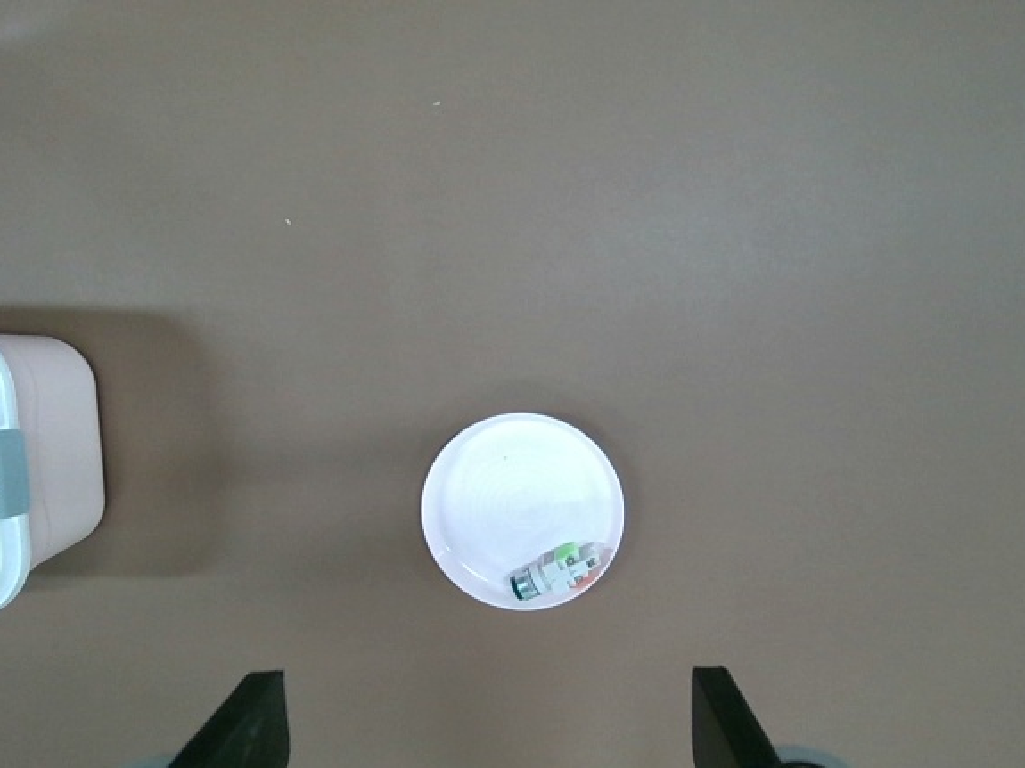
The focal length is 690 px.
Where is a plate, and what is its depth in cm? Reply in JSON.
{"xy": [521, 489], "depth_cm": 63.7}
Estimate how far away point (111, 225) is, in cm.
62.0
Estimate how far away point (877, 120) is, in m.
0.57
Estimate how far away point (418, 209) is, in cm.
60.5
